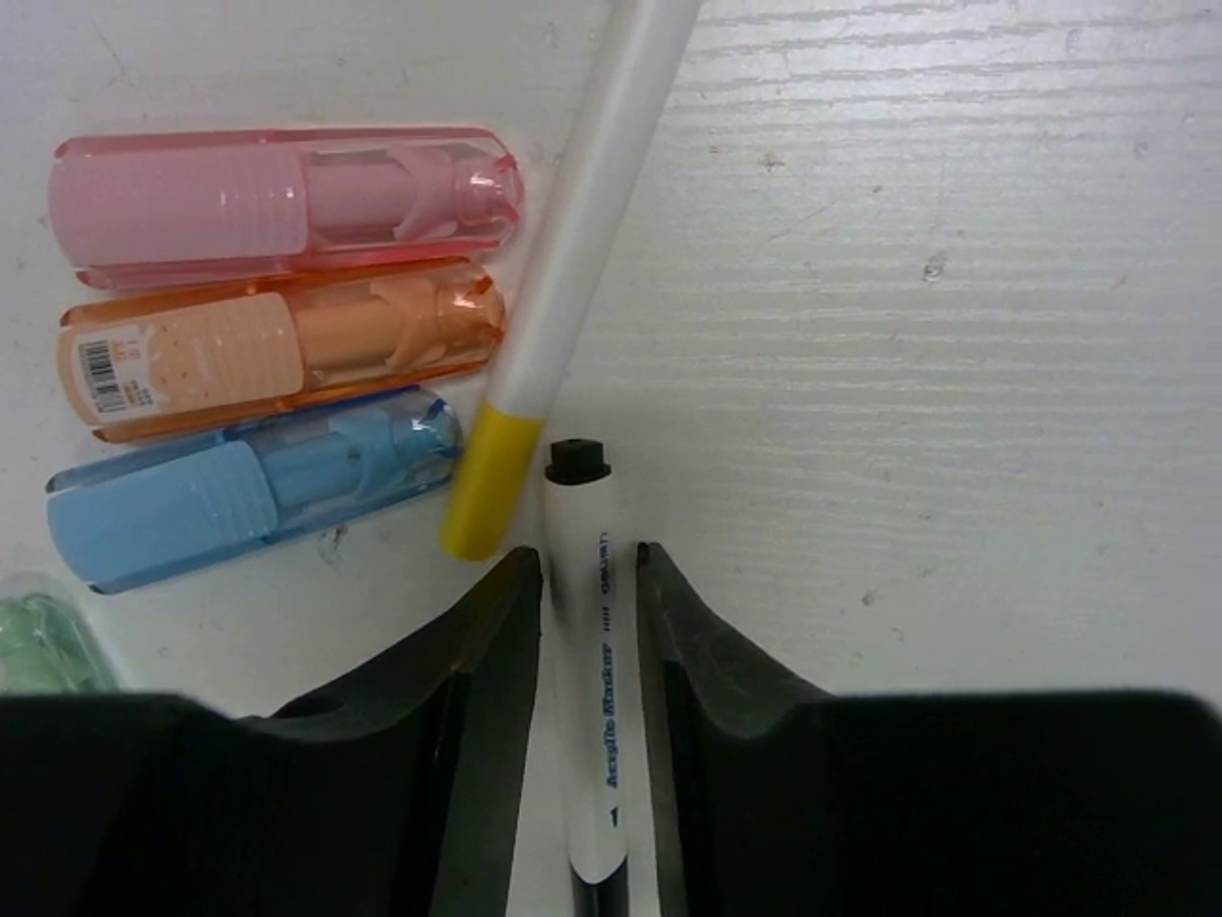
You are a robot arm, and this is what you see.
Side to side, the width of the blue highlighter seen at (x=142, y=516) is about 2.4 centimeters.
For the pink highlighter seen at (x=149, y=209), the width is 2.4 centimeters.
The physical length of the blue highlighter seen at (x=142, y=516) comes to roughly 8.4 centimeters.
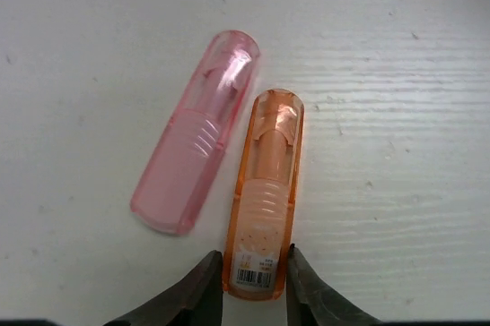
Side to side, the width of the pink translucent pen seen at (x=171, y=191) is about 2.5 centimeters.
The physical length of the pink translucent pen seen at (x=171, y=191) comes to roughly 8.8 centimeters.
